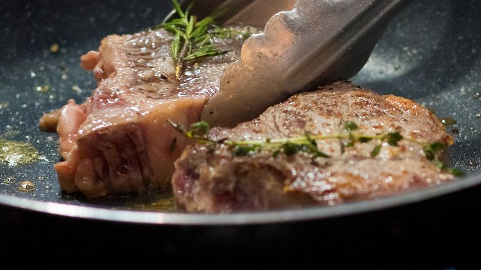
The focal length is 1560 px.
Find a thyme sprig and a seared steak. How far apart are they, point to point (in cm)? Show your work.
Thyme sprig: at (312, 142), depth ≈ 54.2 cm
Seared steak: at (313, 170), depth ≈ 53.3 cm
Offset in the image plane ≈ 0.9 cm
Depth offset = 54.2 - 53.3 = 0.9 cm
Straight-line distance = √(offset in the image plane² + depth offset²) = √(0.9² + 0.9²) = 1.3 cm
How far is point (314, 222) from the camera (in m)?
0.475
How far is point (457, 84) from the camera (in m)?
0.670
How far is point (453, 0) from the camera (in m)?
0.688
